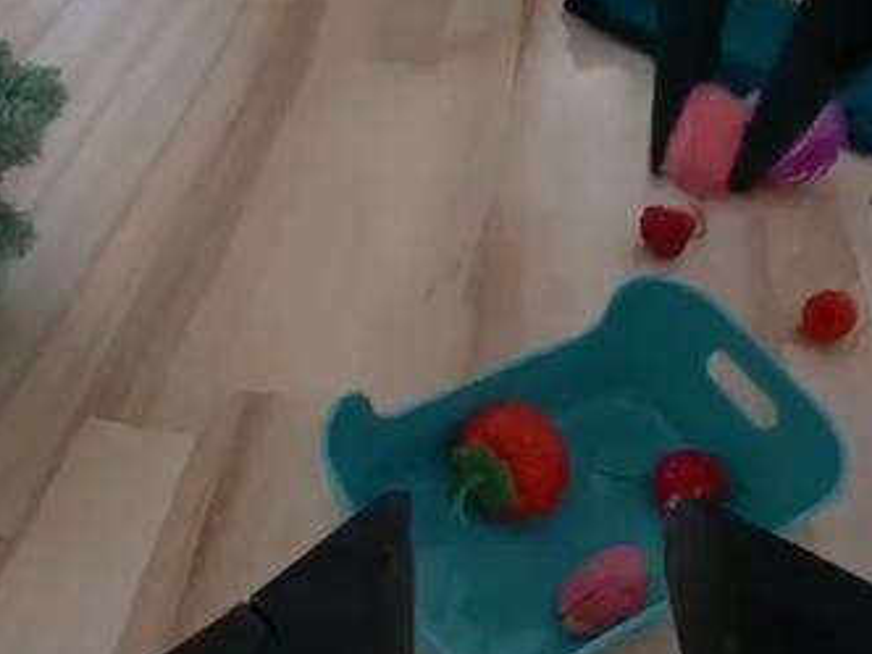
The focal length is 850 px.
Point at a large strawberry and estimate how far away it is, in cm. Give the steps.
Pixel: (513, 450)
Edge pixels: (453, 460), (568, 460)
Span in pixels = 568 - 453 = 115 px
Actual span ≈ 3.9 cm
Depth = focal length * actual span / span in pixels = 850 * 3.9 / 115 = 28.8 cm
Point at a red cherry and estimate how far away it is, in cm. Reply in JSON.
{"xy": [833, 308], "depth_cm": 37.5}
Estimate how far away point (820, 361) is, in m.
0.378
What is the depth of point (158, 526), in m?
0.285
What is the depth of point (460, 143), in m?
0.442
